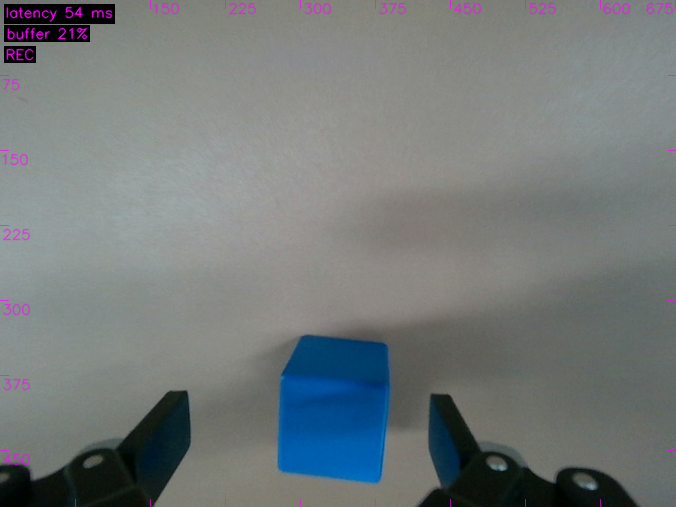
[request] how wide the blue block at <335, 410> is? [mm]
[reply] 49mm.
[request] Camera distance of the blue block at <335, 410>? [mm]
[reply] 181mm.
